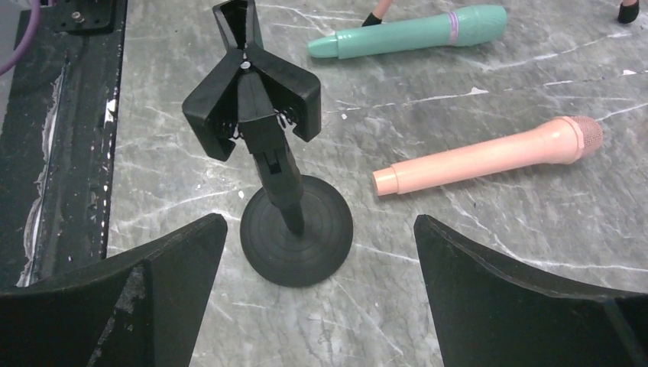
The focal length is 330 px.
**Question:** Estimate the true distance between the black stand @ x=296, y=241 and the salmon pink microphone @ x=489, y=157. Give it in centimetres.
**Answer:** 20.5

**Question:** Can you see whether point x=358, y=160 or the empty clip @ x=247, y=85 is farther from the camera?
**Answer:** point x=358, y=160

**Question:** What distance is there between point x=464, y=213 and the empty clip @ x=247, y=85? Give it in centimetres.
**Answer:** 28.0

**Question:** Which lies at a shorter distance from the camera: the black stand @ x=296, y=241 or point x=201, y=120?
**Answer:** point x=201, y=120

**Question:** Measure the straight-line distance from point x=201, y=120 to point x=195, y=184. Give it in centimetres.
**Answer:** 25.0

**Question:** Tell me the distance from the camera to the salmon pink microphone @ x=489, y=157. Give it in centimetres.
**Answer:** 32.5

